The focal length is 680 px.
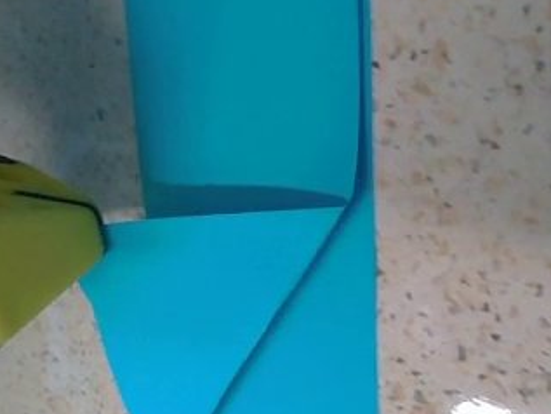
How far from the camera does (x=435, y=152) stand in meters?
0.13

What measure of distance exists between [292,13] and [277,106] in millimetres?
21

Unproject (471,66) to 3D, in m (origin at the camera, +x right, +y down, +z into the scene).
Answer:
(0.035, -0.025, 0.123)

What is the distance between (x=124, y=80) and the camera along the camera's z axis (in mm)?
222

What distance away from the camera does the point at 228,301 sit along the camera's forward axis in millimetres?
187

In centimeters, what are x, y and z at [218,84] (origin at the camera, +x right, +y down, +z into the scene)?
(-1.4, -3.1, 18.3)

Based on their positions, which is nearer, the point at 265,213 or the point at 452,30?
the point at 452,30

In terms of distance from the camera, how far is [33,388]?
1.053 feet

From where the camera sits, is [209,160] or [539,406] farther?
[209,160]

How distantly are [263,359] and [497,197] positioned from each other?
8.5cm

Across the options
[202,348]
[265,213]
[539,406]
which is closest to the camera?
[539,406]

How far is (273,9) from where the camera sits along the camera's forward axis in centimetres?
16.4

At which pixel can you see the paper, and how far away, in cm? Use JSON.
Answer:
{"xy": [244, 47], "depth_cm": 17.3}

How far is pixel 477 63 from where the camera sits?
0.12m

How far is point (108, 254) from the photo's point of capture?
224 mm

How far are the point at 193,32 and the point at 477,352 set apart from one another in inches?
4.50

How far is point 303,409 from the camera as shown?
0.552 feet

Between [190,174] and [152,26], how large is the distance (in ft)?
0.14
